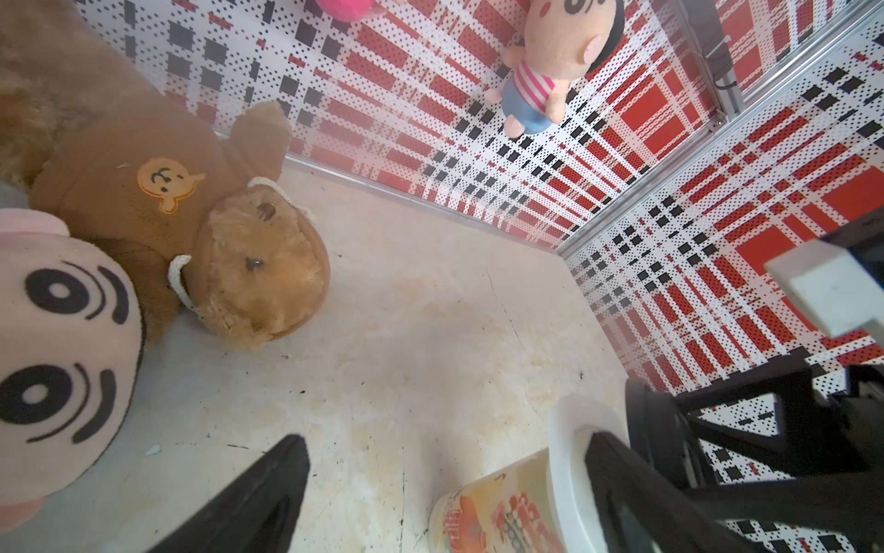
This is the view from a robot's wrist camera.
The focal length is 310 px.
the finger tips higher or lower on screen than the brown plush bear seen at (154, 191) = lower
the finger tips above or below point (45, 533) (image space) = above
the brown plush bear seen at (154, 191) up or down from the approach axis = up
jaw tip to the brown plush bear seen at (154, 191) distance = 26.2 cm
